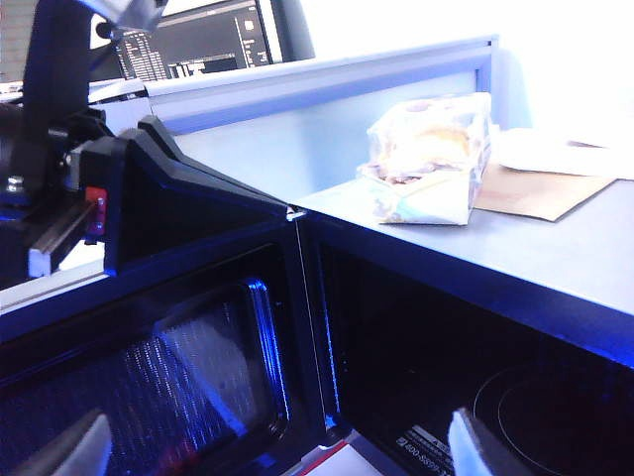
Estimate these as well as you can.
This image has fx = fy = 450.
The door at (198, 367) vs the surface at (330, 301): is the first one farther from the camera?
no
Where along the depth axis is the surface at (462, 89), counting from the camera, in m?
0.729 m
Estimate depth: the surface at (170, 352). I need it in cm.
30.7 cm
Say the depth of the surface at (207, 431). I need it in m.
0.346 m
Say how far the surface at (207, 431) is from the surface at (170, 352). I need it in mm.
82 mm
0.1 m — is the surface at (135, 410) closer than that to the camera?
no
